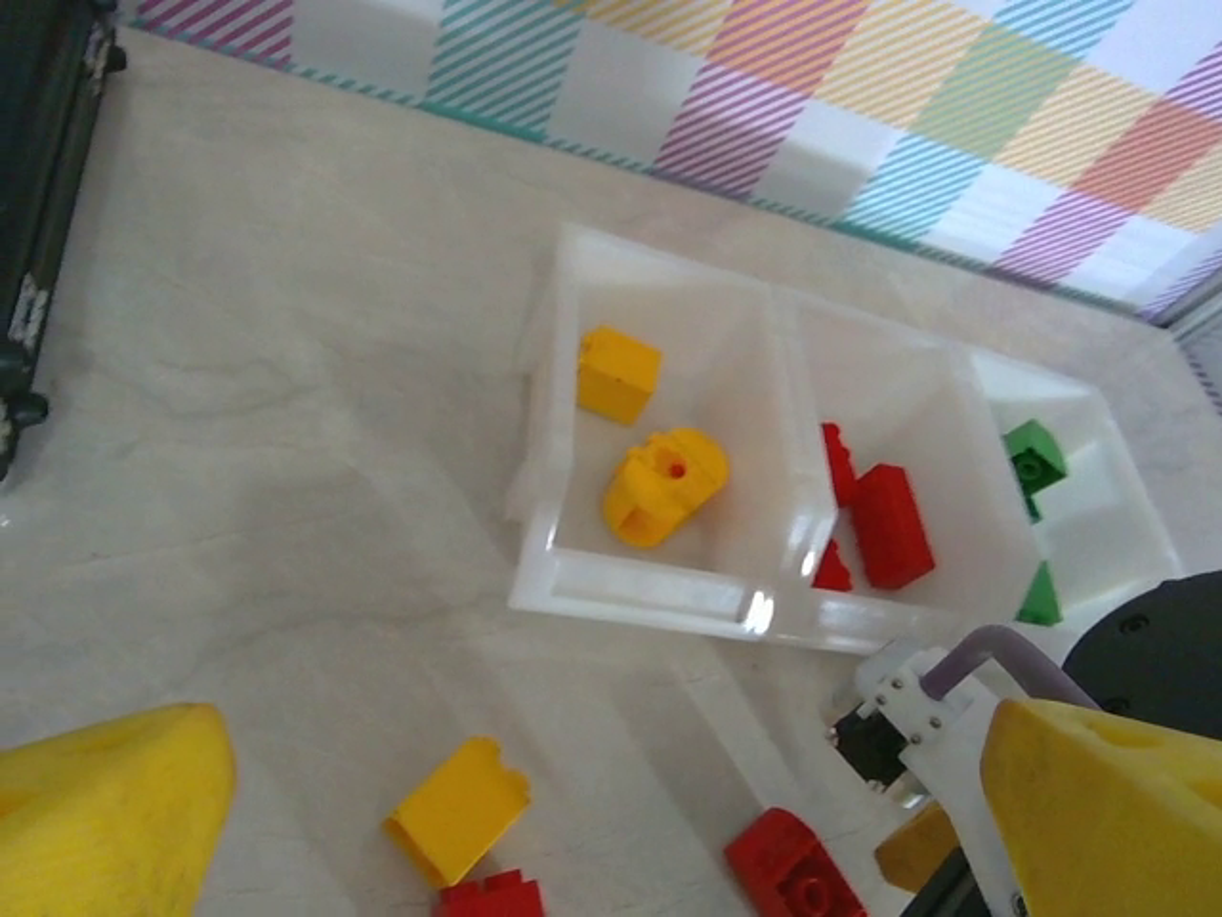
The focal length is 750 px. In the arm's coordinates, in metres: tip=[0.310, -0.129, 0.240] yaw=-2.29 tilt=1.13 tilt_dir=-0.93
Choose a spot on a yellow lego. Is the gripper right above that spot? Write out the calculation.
Yellow lego: at (472, 797)
Spot straight below the gripper: (357, 912)
Error right in the picture ≈ 0.030 m
Error up in the picture ≈ 0.033 m
Picture right, in the arm's axes = (cos(yaw), sin(yaw)) = (cos(-2.29), sin(-2.29)) = (-0.659, -0.752)
Picture up, in the arm's axes = (-sin(yaw), cos(yaw)) = (0.752, -0.659)
Move = error right * picture right + error up * picture up = 0.030 * (-0.659, -0.752) + 0.033 * (0.752, -0.659) = (0.005, -0.044) m
Target = tip + move = (0.310, -0.129) + (0.005, -0.044) = (0.315, -0.173) m
Length of the move = sqrt(0.005^2 + (-0.044)^2) = 0.044 m
Lined up (within 0.02 m)? 0.044 >= 0.02, so no
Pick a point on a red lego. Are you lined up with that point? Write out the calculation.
Red lego: at (892, 543)
Spot straight below the gripper: (357, 912)
Error right in the picture ≈ 0.249 m
Error up in the picture ≈ 0.177 m
Picture right, in the arm's axes = (cos(yaw), sin(yaw)) = (cos(-2.29), sin(-2.29)) = (-0.659, -0.752)
Picture up, in the arm's axes = (-sin(yaw), cos(yaw)) = (0.752, -0.659)
Move = error right * picture right + error up * picture up = 0.249 * (-0.659, -0.752) + 0.177 * (0.752, -0.659) = (-0.031, -0.304) m
Target = tip + move = (0.310, -0.129) + (-0.031, -0.304) = (0.279, -0.433) m
Length of the move = sqrt((-0.031)^2 + (-0.304)^2) = 0.306 m
Lined up (within 0.02 m)? 0.306 >= 0.02, so no
